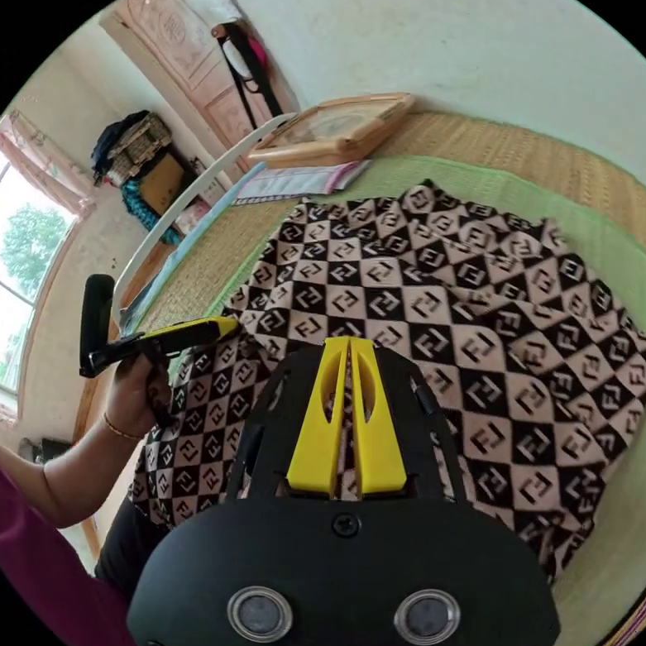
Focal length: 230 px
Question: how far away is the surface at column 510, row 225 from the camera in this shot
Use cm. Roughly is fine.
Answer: The depth is 22 centimeters.

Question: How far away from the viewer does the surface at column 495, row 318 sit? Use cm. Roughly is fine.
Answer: 19 centimeters.

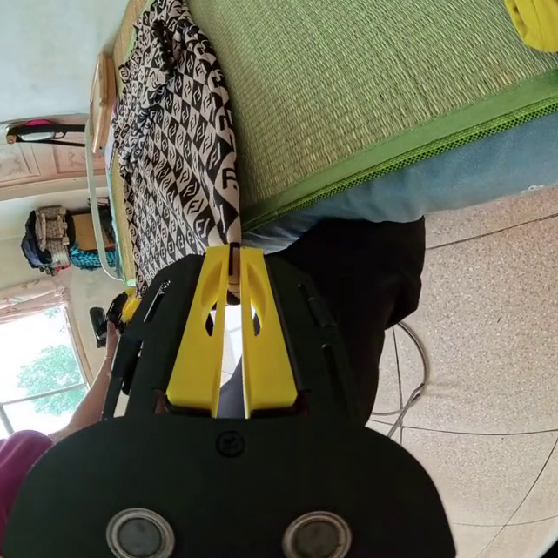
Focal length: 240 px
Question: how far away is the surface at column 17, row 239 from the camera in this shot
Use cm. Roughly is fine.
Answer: The depth is 170 centimeters.

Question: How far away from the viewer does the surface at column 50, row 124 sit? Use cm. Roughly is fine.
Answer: 71 centimeters.

